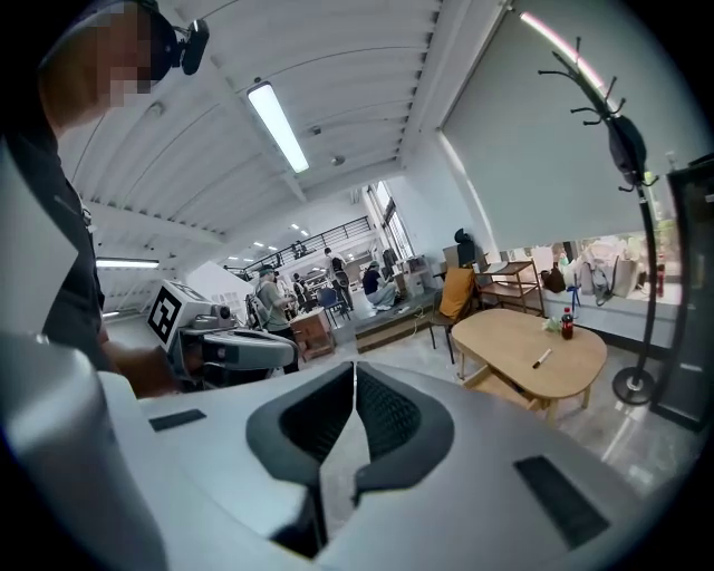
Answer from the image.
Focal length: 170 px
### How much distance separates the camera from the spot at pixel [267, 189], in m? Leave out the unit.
2.3

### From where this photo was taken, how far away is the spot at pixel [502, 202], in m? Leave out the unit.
1.4

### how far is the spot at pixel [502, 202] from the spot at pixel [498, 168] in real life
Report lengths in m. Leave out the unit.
0.4

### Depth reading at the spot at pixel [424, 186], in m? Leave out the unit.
2.5

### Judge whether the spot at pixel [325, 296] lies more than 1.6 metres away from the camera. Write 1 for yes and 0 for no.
1

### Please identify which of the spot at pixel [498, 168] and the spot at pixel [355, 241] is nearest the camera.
spot at pixel [498, 168]

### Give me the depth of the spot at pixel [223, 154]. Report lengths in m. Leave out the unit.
1.3

